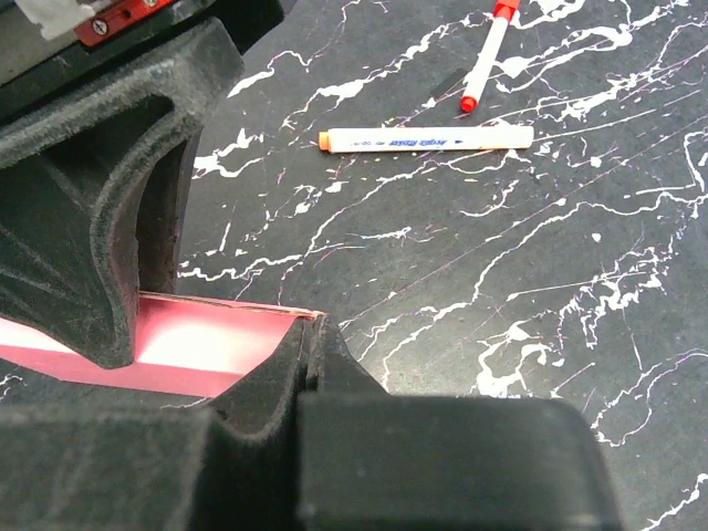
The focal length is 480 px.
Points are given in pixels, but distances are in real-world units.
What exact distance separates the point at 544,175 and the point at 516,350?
4.13 inches

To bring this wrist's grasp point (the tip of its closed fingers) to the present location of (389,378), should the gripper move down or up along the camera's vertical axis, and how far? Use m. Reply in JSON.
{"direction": "down", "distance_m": 0.036}

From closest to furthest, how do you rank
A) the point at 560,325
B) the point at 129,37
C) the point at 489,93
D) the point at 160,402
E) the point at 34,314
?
1. the point at 129,37
2. the point at 34,314
3. the point at 160,402
4. the point at 560,325
5. the point at 489,93

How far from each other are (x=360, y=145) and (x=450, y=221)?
67 millimetres

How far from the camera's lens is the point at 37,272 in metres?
0.11

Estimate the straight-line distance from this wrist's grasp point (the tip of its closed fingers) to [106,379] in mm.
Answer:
108

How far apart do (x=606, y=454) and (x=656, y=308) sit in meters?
0.08

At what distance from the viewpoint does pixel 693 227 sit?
10.65 inches

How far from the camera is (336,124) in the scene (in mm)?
285

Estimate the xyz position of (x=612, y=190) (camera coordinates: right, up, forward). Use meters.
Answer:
(0.147, 0.042, 0.277)

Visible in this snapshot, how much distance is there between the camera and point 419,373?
0.24m

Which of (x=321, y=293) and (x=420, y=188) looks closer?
(x=321, y=293)

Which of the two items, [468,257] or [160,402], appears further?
[468,257]

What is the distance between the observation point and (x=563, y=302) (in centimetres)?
25.2

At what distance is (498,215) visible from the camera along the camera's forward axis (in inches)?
10.56

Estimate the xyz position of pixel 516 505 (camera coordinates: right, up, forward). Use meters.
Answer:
(0.010, -0.015, 0.030)

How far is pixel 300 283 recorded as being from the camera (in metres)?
0.25

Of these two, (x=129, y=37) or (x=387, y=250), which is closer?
(x=129, y=37)

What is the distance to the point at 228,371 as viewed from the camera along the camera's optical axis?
0.15 metres

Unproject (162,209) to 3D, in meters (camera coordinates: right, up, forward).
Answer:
(-0.057, 0.017, 0.140)

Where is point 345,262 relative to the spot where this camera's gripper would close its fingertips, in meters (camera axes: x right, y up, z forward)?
(0.008, 0.021, 0.106)

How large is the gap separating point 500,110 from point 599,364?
156 mm

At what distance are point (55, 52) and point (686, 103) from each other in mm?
345

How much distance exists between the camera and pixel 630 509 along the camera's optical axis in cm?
21.8

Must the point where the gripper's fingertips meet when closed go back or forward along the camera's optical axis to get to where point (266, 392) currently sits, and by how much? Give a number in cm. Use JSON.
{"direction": "back", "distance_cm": 6.4}

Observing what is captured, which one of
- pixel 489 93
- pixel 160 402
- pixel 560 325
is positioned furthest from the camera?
pixel 489 93

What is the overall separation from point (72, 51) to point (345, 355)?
76 mm
